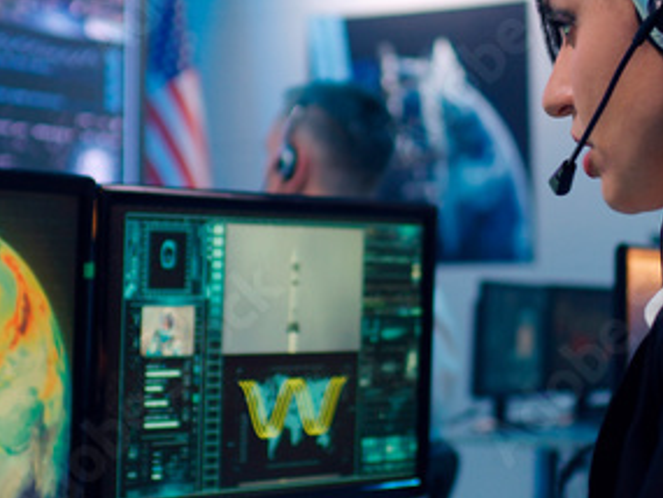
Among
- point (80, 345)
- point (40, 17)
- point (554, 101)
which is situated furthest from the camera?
point (40, 17)

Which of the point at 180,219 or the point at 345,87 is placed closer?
the point at 180,219

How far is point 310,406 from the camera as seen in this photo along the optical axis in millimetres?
2059

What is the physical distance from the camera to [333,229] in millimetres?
2070

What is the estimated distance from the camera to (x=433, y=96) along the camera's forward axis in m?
6.31

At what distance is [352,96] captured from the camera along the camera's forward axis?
12.7ft

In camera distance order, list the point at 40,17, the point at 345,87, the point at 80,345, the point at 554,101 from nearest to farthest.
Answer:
the point at 554,101 < the point at 80,345 < the point at 345,87 < the point at 40,17

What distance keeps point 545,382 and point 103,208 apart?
12.2ft

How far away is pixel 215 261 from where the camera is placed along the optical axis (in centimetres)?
193

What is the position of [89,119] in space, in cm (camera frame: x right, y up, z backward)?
(-82, 44, -569)

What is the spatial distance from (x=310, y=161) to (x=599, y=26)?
269cm

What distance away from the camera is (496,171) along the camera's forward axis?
617cm

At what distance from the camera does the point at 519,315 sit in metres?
5.38

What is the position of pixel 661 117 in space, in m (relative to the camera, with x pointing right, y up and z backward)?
(0.23, 0.09, -1.16)

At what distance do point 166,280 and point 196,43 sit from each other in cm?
517

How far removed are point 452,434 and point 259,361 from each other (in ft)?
10.2

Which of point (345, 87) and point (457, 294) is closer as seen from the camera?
point (345, 87)

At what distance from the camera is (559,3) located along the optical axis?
3.97ft

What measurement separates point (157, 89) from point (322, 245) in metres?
4.73

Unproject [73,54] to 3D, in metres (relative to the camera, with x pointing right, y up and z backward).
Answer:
(-0.86, 0.65, -5.60)

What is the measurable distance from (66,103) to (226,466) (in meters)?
3.77

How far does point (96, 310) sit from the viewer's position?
182 centimetres
